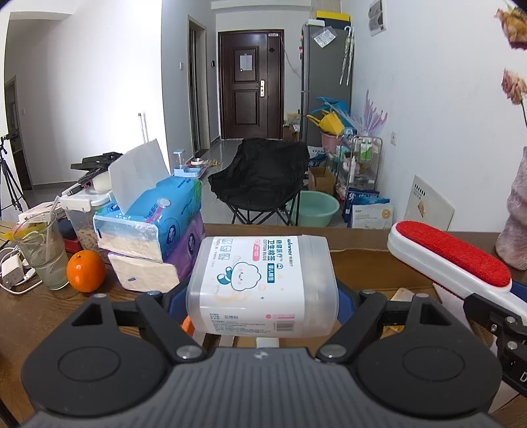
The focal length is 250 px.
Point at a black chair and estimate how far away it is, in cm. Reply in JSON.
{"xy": [260, 178], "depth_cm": 155.4}
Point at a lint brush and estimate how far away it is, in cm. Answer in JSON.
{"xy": [451, 260], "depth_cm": 14.2}
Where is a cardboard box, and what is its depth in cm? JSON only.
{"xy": [372, 267], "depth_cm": 28.4}
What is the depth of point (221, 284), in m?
0.120
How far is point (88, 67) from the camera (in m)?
1.878
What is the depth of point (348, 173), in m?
1.858
